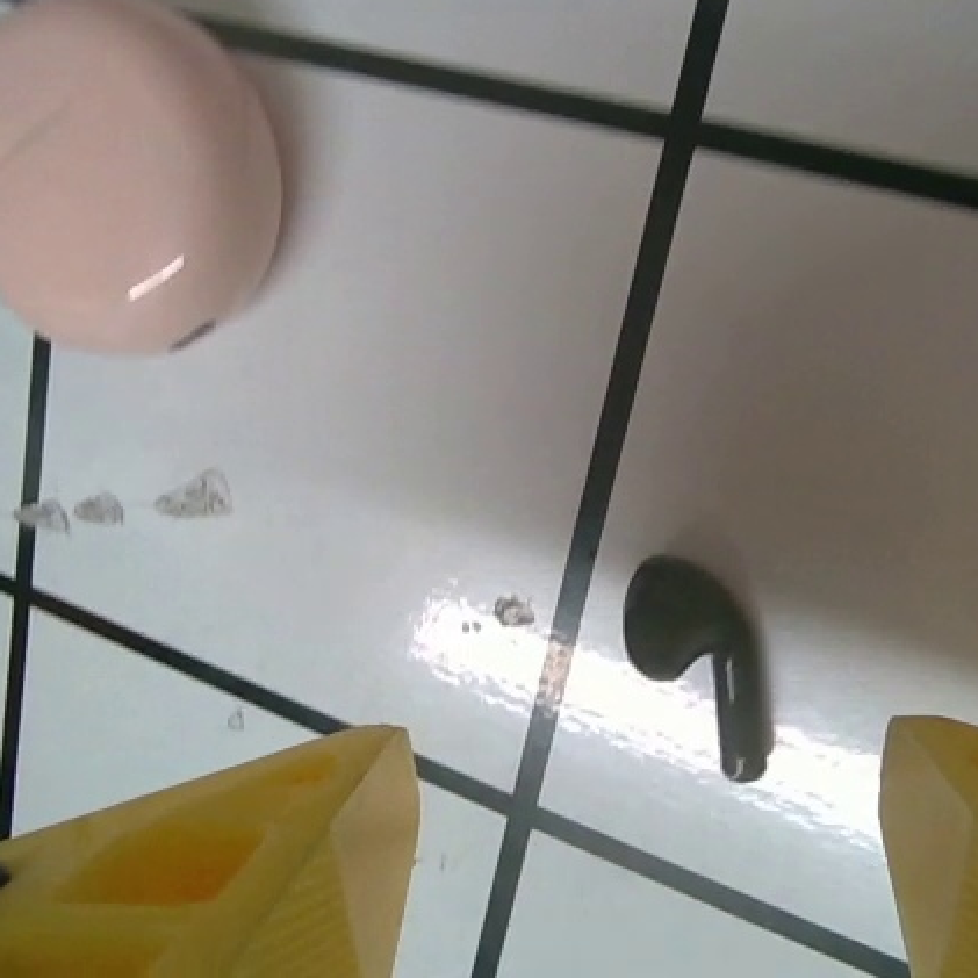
estimated depth of the black earbud at (681, 616) (centimeters)	12.2
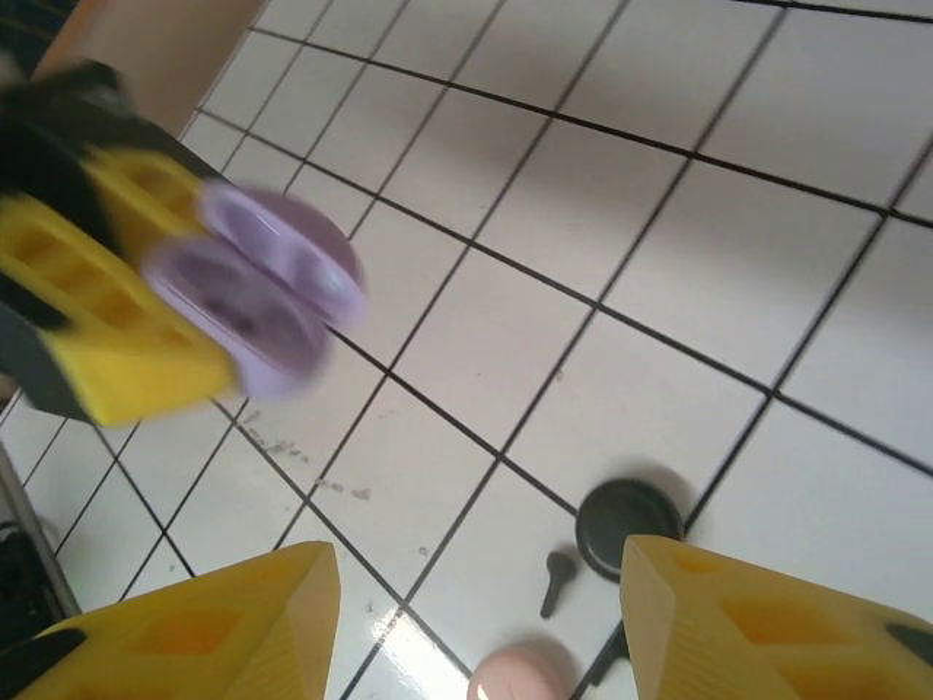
estimated depth of the purple charging case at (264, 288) (centimeters)	14.5
